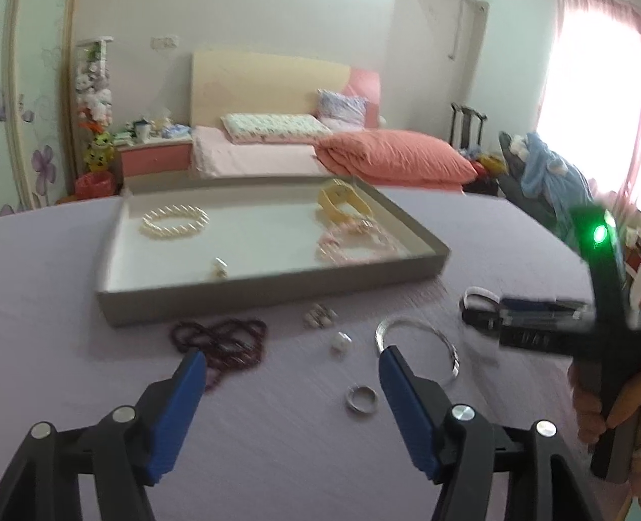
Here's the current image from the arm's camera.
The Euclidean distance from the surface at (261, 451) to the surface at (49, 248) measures 31.4 cm.
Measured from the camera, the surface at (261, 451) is 14.8 cm away.
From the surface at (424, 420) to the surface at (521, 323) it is 15.1 cm.
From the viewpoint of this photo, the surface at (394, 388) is 9.6 cm away.
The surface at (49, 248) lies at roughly 24.8 cm from the camera.
